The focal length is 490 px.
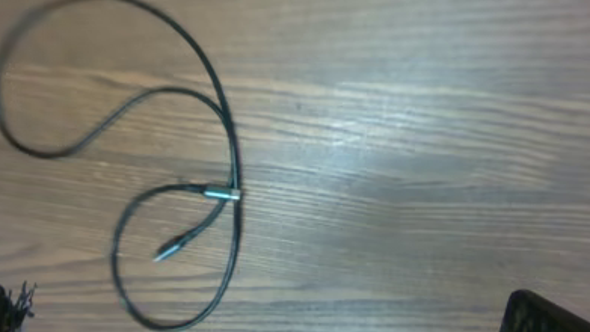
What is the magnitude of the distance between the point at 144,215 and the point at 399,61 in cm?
25.0

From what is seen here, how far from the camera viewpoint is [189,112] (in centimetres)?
41.5

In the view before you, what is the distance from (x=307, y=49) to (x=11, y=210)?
311 millimetres

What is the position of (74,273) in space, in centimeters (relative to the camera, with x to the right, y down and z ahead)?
(-19.8, 9.7, 43.5)

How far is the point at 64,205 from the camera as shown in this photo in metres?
0.435

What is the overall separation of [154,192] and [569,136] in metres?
0.328

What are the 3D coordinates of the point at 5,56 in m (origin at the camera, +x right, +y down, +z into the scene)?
(-0.275, -0.104, 0.442)

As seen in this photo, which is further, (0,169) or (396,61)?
(0,169)

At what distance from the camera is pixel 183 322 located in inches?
16.54

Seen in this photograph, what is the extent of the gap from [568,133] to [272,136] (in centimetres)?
22.2

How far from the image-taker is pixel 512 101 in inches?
14.77

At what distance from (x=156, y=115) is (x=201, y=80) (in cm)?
5.1

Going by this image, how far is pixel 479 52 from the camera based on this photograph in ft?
1.239

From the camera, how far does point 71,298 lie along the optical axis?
1.431 feet

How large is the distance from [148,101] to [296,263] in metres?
0.187

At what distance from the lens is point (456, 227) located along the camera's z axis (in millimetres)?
384

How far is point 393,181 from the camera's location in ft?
1.281

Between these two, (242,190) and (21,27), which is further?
(21,27)

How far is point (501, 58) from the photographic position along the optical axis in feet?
1.232

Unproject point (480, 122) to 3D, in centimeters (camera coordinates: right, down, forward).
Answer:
(14.1, -3.3, 37.9)
